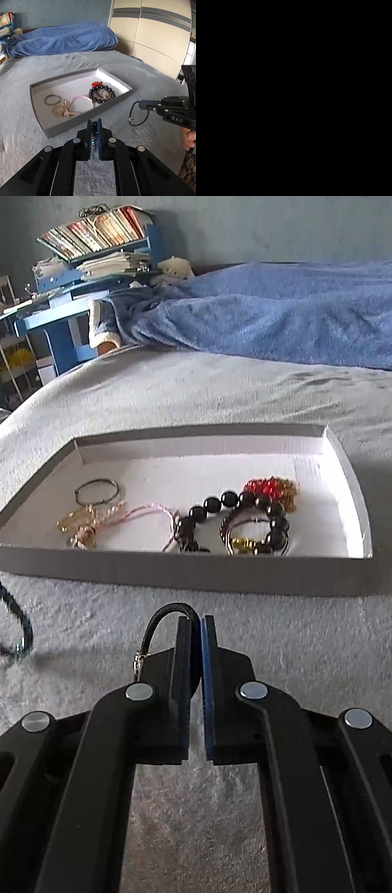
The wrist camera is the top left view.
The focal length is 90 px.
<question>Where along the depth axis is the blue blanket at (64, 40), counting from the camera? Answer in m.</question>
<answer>0.769 meters</answer>
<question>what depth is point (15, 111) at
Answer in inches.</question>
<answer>7.5 inches</answer>
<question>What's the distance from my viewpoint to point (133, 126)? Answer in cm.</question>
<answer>21.7 centimeters</answer>
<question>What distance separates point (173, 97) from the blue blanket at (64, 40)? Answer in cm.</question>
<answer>98.2 centimeters</answer>
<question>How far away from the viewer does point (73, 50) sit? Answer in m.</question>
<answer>0.841 meters</answer>
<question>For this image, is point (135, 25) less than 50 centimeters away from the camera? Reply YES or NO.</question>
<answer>NO</answer>
